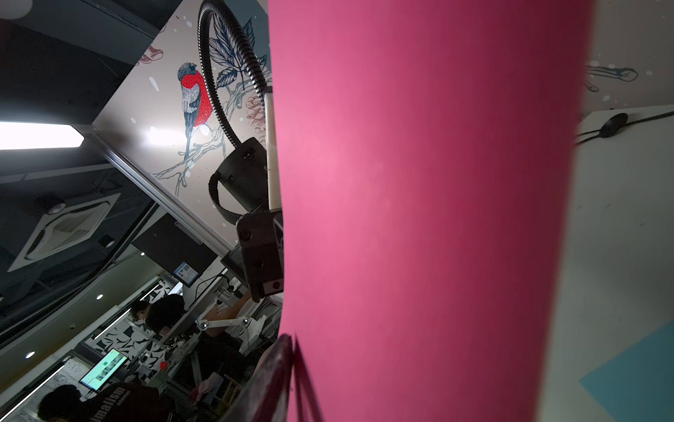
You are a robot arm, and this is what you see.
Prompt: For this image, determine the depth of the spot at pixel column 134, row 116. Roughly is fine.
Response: About 67 centimeters.

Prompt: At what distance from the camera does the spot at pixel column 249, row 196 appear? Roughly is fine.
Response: About 25 centimeters.

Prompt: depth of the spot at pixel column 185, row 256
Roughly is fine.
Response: About 86 centimeters.

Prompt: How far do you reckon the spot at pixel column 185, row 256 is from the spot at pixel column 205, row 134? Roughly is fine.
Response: About 43 centimeters.

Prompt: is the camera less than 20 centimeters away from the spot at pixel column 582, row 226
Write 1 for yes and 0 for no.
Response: 0

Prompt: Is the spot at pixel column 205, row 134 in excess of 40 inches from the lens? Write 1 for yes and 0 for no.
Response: 0

